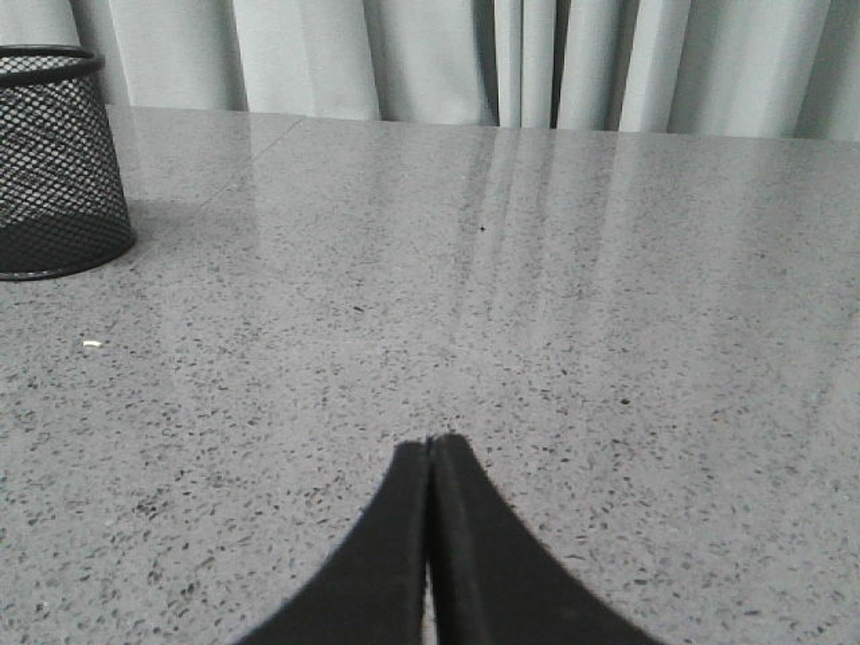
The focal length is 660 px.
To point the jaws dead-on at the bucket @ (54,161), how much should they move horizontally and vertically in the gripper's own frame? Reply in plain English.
The alignment correction needed for the bucket @ (54,161) in the gripper's frame is 17.4 cm left and 2.6 cm up.

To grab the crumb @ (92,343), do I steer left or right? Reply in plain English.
To bring the tool in line with the crumb @ (92,343), nudge it left.

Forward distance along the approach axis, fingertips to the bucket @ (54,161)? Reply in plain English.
Along the tool axis, the bucket @ (54,161) sits beyond the tool tip by 21.6 cm.

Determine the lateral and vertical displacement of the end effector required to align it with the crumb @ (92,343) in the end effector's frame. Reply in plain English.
In the gripper's own frame, pointing the fingers straight at the crumb @ (92,343) calls for a shift of 14.2 cm left and 4.0 cm down.

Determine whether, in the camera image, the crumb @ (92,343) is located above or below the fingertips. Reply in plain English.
The crumb @ (92,343) appears above the fingertips in the camera image.

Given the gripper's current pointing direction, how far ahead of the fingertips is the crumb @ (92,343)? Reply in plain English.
In the pointing direction, the distance still to close between the jaws and the crumb @ (92,343) is 15.8 cm.

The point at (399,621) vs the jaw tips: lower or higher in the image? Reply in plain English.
In the image, the point at (399,621) appears lower than the jaw tips.

